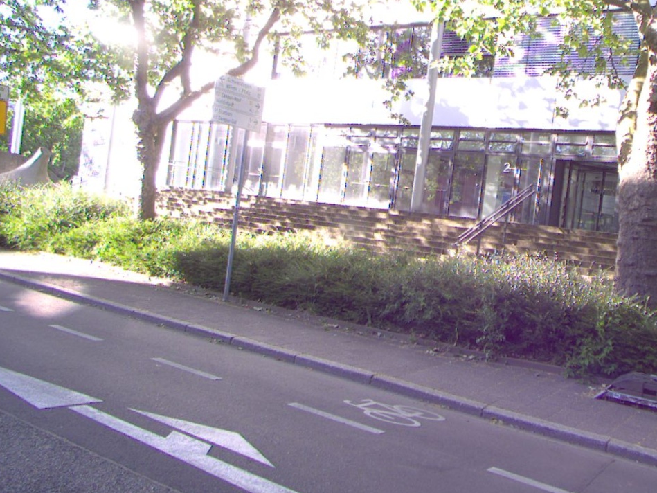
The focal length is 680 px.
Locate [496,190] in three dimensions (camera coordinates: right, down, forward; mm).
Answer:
(6006, -1943, 23789)

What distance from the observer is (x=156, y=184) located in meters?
14.8

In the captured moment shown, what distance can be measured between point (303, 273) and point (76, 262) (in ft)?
19.4

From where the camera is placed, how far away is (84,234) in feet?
48.3

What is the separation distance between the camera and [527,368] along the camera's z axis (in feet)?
27.2

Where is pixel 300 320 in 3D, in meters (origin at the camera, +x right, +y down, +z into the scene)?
(-0.39, 1.10, 10.68)

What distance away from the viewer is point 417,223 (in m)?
19.3

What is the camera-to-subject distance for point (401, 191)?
32.2 meters

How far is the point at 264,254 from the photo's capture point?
12260 mm

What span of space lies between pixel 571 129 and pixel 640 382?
51.6ft

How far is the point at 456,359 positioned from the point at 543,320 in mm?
1223

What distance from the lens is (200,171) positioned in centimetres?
3054

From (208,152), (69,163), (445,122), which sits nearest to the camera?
(445,122)

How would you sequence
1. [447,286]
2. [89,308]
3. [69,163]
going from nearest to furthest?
[447,286]
[89,308]
[69,163]

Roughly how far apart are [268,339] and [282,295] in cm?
214

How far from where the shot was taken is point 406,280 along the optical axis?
9673 mm

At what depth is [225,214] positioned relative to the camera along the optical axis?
76.6 feet

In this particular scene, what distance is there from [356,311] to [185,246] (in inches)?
166

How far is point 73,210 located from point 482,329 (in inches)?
417

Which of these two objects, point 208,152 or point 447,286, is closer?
point 447,286

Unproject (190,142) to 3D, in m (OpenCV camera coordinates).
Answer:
(-6.35, -4.73, 33.55)

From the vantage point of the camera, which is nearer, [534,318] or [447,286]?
[534,318]

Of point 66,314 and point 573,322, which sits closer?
point 573,322
